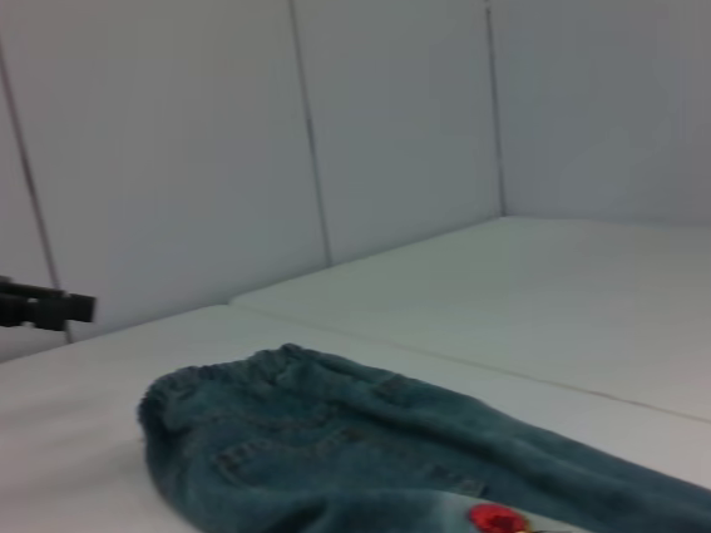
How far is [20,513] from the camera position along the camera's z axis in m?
0.481

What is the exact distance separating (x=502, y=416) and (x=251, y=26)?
638mm

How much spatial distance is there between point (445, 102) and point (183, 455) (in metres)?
0.792

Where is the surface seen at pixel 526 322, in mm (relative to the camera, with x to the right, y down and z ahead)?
(168, 56, 747)

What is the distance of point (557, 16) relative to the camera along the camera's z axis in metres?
1.066

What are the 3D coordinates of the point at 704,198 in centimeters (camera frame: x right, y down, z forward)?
(45.4, -8.8, 99.9)

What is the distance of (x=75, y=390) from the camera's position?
708mm

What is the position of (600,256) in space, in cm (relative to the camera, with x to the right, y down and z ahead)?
(31.3, -1.3, 97.8)

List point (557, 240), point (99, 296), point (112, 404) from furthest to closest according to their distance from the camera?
point (557, 240) > point (99, 296) > point (112, 404)

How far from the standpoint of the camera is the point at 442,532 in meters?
0.342

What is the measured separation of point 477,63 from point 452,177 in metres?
0.176

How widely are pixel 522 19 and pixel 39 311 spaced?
820 millimetres

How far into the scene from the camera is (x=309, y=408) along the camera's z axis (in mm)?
558

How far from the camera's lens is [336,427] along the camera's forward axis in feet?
1.741

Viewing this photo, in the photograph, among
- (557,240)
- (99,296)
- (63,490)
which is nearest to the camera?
(63,490)

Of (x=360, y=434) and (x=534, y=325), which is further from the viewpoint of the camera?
(x=534, y=325)

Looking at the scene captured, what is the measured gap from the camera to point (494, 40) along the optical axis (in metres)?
1.155

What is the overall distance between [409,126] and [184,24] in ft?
1.190

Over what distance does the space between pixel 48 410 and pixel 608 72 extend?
0.812 m

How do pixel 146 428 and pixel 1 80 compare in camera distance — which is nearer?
pixel 146 428

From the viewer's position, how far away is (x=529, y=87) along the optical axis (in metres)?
1.131

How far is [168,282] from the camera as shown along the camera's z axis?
3.053ft

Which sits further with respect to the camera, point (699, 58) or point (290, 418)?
point (699, 58)
